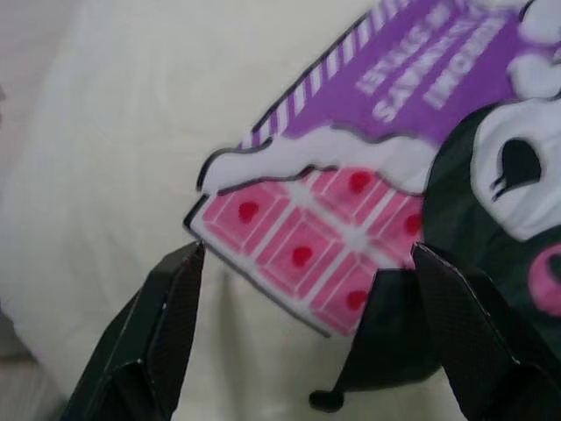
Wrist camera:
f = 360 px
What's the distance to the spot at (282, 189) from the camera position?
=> 0.148 m
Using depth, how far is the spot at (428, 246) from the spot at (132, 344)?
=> 0.086 m
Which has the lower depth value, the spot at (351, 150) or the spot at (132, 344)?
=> the spot at (132, 344)
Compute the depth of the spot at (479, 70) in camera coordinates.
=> 0.155 m
